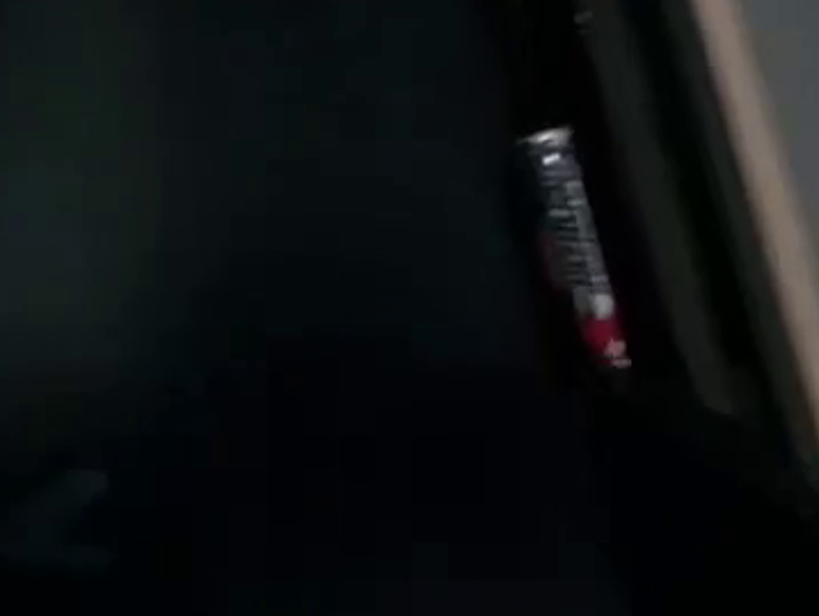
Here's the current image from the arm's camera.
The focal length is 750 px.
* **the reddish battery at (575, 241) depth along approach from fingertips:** 18 mm
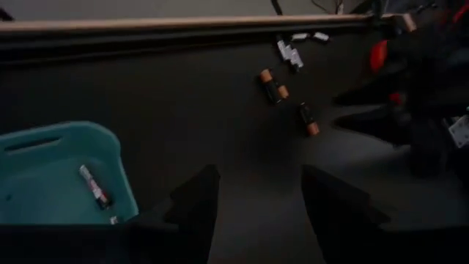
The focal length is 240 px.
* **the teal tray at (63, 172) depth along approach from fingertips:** 81 mm
